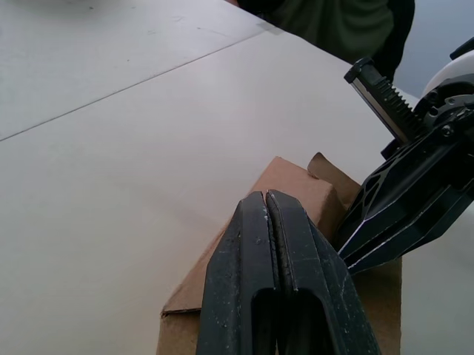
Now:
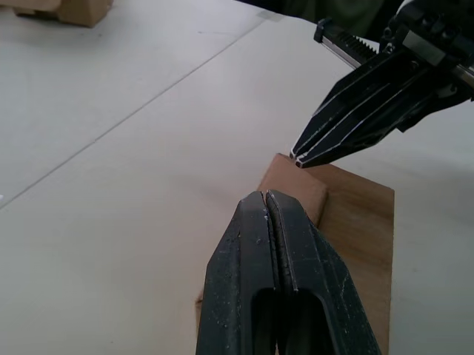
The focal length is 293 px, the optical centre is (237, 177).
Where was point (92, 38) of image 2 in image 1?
[82, 8]
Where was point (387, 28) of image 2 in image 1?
moved
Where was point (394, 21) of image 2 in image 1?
moved
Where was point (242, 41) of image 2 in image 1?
[239, 45]
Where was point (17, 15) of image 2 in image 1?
out of view
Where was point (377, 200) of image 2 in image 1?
moved
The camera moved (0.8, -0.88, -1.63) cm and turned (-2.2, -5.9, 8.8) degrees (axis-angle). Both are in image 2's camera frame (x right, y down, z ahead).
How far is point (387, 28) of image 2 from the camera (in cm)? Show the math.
Match in image 1: it moved, so can't triangulate
Depth by eye: about 13.5 cm
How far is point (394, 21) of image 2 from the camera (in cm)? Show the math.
Match in image 1: it moved, so can't triangulate
Depth by eye: about 13.2 cm
